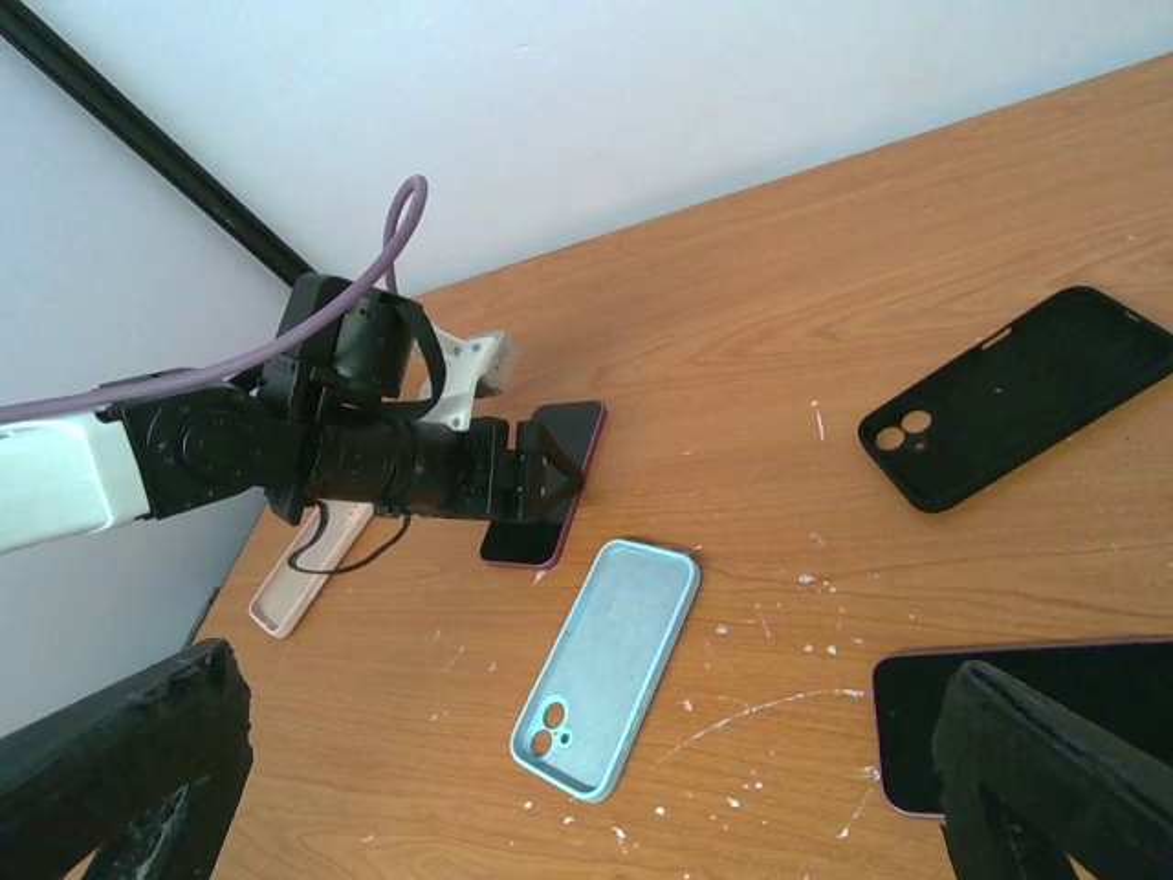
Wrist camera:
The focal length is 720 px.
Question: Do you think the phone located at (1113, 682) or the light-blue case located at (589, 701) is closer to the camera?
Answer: The phone

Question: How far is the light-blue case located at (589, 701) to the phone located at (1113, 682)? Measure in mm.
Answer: 262 millimetres

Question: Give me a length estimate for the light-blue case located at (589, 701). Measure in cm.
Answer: 15.3 centimetres

